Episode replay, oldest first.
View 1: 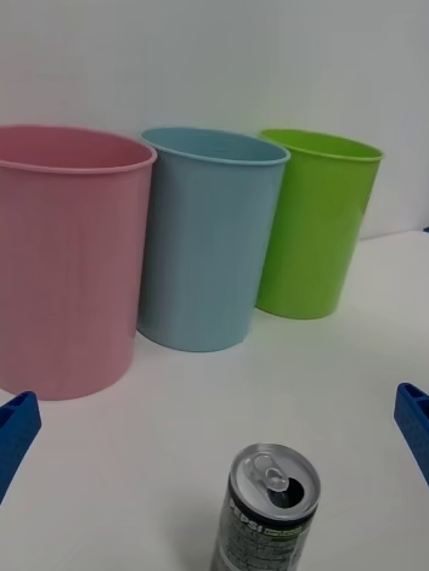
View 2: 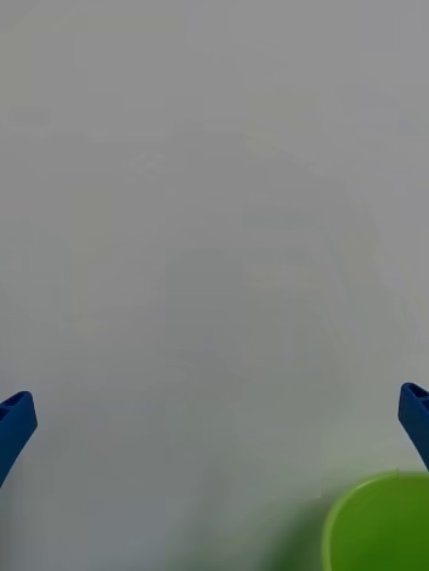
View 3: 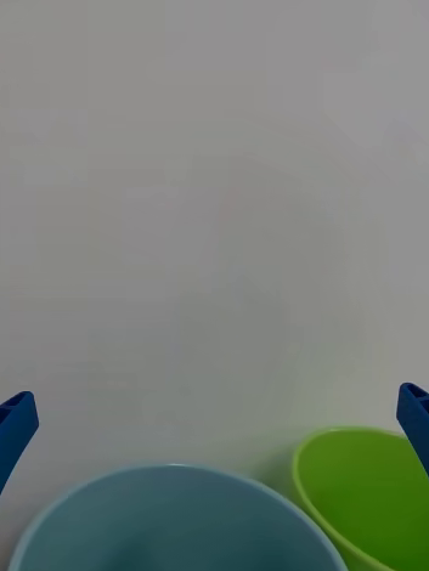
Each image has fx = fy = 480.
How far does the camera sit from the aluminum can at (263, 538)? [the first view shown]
26.2 centimeters

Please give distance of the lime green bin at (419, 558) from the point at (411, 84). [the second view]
29.8 centimeters

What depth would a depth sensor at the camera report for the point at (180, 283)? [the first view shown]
51.2 centimeters

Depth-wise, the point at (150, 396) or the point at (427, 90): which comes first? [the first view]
the point at (150, 396)

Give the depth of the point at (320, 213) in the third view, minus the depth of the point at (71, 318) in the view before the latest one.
12.9 centimeters

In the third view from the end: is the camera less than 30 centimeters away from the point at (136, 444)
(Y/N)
N

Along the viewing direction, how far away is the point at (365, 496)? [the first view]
40.0 centimeters

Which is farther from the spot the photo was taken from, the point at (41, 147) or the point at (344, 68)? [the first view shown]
the point at (344, 68)

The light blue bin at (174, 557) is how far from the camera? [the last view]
30.6 centimeters

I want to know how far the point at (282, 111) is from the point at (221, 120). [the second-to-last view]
3.3 centimeters

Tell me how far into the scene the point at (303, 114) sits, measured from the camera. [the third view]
29.7 centimeters

